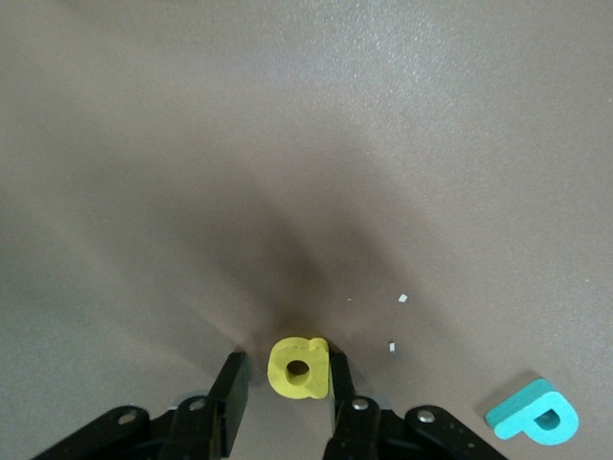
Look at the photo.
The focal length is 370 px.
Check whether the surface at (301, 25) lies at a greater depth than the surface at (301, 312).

No

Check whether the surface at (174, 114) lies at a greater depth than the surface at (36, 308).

No

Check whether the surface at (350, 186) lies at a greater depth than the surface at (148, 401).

No

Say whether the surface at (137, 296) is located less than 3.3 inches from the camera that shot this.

No

